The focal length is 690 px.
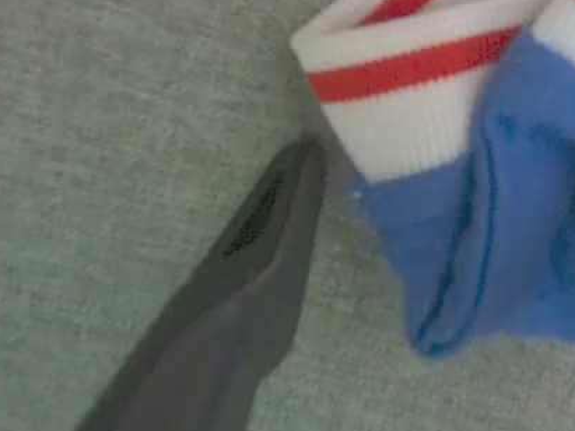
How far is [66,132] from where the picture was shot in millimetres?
101

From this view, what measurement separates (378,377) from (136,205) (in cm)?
4.6

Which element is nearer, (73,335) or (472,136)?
(472,136)

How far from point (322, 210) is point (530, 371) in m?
0.044

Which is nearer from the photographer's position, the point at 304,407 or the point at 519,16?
the point at 519,16

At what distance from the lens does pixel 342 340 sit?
0.112m

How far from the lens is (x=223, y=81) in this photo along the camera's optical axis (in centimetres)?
9.7

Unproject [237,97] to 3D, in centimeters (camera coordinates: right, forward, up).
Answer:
(-0.7, 9.7, 1.7)

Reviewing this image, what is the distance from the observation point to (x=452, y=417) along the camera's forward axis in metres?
0.116

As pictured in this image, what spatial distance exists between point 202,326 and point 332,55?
3.6 cm

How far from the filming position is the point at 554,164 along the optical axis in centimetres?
9.3

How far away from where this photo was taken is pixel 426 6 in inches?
3.39

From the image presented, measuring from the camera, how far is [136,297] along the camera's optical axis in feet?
0.361

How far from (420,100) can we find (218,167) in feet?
0.103

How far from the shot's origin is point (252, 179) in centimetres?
10.2

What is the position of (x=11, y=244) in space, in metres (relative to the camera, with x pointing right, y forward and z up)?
(-0.038, 0.108, -0.003)

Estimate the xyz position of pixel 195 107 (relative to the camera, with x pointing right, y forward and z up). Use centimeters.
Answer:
(-1.3, 9.8, 1.5)

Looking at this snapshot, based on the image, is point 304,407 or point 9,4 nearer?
point 9,4

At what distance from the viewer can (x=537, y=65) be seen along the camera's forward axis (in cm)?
8.3
